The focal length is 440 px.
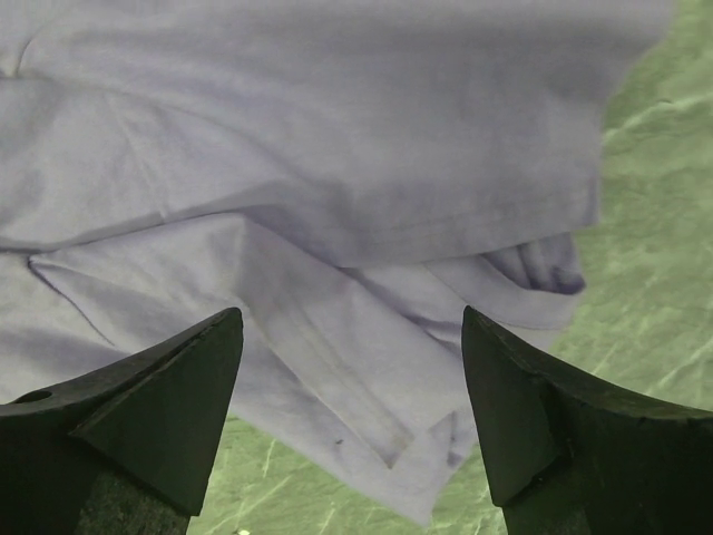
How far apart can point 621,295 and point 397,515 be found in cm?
18.9

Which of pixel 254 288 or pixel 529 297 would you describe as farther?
pixel 529 297

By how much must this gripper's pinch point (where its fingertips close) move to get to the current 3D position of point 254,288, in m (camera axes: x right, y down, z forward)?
(-0.043, -0.008, 0.044)

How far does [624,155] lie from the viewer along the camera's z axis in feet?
0.648

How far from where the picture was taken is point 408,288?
8.28 inches

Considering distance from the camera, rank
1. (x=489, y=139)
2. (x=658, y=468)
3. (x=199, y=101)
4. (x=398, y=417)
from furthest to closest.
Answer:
(x=398, y=417) > (x=489, y=139) > (x=199, y=101) > (x=658, y=468)

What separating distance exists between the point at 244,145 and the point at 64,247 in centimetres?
8.8

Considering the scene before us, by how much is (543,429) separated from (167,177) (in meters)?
0.161

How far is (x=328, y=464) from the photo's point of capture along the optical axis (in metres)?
0.237

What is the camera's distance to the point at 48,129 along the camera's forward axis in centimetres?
16.3

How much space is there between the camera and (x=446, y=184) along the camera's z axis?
0.192m

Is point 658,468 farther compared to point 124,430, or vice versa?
point 124,430

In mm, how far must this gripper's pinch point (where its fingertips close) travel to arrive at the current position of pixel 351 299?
59

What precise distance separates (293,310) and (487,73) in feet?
0.430

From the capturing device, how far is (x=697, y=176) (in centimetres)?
20.7

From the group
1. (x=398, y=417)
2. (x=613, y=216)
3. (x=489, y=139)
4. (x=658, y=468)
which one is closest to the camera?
(x=658, y=468)

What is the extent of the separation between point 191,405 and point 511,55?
169 mm

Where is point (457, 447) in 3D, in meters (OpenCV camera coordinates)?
(0.053, 0.105, 0.251)

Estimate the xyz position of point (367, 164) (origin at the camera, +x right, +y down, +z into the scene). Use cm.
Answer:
(0.1, -4.2, 18.4)

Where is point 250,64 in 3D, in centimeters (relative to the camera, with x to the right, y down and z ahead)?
(-4.3, -7.5, 16.3)

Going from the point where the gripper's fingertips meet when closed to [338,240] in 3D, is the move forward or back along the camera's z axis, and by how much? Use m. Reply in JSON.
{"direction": "forward", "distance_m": 0.047}

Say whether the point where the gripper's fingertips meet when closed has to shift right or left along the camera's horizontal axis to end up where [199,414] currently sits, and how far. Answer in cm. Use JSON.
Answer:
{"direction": "left", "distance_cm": 3.7}

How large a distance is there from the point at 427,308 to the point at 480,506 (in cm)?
15.9

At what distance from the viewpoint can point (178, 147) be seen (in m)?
0.171

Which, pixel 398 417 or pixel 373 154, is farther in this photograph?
pixel 398 417

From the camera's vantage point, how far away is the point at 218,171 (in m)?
0.177

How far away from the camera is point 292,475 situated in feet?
0.821
